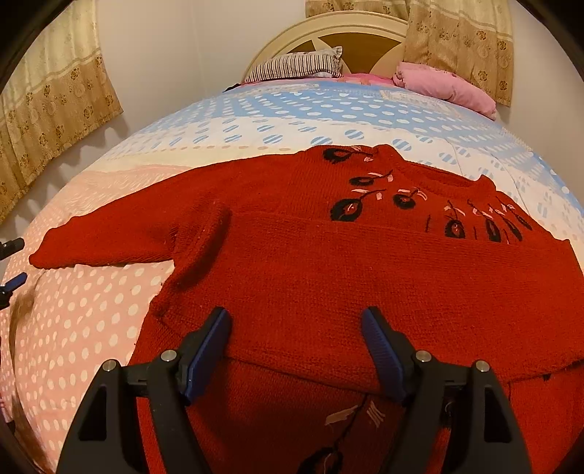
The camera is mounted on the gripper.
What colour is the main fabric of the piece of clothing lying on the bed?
The main fabric is red.
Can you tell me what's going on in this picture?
A garment with a dark pattern is spread out on a bed with pillows at the far end, while black gripper fingers reach in from the bottom of the view.
Determine whether the sweater at (329, 263) is positioned at a distance of less than 0.2m from the camera. Return JSON.
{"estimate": true}
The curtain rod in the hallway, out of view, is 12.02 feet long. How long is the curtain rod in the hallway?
The curtain rod in the hallway is 12.02 feet long.
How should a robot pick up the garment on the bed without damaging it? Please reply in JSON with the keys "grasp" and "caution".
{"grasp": "pinch a folded edge of the fabric gently between the fingers", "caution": "lift slowly and avoid pulling hard, so the fabric does not stretch or snag"}
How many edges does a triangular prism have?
Nine edges
